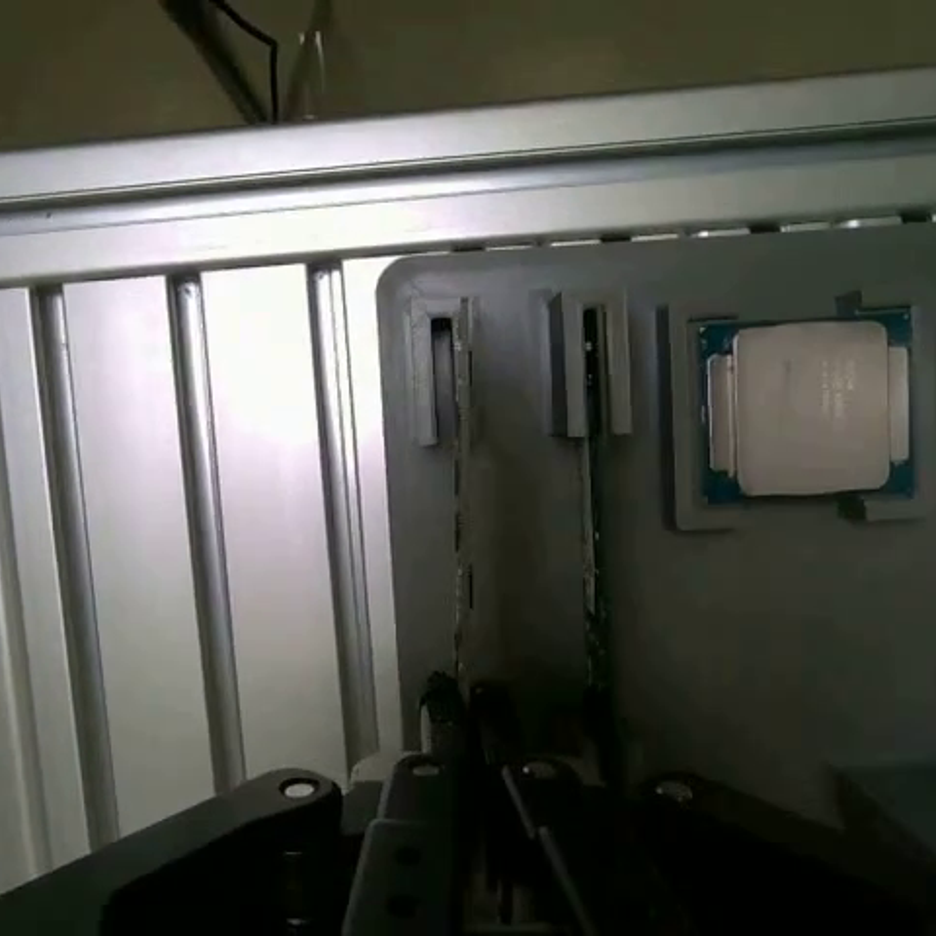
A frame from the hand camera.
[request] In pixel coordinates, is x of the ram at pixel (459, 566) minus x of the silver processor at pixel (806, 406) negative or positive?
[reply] negative
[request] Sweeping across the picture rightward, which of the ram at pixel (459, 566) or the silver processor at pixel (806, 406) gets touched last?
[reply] the silver processor
